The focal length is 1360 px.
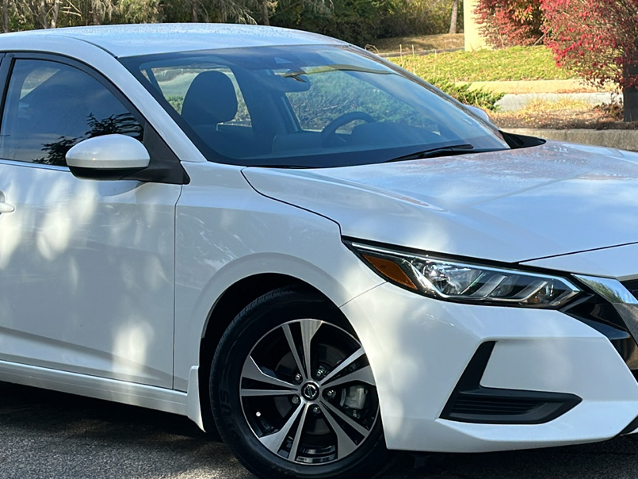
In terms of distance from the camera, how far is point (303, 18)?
219ft

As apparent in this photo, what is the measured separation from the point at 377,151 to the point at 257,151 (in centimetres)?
46

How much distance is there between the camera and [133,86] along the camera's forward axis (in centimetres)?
523

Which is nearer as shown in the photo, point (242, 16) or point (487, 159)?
point (487, 159)

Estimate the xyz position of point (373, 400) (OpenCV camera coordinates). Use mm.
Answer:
(179, 530, 4479)

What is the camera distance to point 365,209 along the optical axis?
176 inches

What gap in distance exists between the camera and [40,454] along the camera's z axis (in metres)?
5.32

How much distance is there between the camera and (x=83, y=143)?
16.3 feet

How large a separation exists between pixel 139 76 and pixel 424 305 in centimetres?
169

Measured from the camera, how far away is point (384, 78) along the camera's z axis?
5.96 metres

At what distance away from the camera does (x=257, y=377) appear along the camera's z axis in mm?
4676

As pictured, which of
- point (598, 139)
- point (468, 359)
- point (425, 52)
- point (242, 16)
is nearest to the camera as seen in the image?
point (468, 359)

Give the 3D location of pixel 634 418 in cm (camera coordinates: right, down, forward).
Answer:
(98, 56, 429)

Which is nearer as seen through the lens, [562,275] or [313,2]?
[562,275]

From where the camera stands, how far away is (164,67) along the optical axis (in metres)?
5.37

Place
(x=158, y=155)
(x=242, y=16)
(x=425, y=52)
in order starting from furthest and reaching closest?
1. (x=242, y=16)
2. (x=425, y=52)
3. (x=158, y=155)

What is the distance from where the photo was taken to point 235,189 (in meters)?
4.78

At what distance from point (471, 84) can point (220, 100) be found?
845 inches

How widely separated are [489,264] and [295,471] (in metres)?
1.01

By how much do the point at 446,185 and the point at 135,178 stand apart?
1.15 meters

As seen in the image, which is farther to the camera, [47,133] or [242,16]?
[242,16]

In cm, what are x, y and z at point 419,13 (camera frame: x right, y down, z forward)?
(553, -1242, 7513)

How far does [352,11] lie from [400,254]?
65288 mm
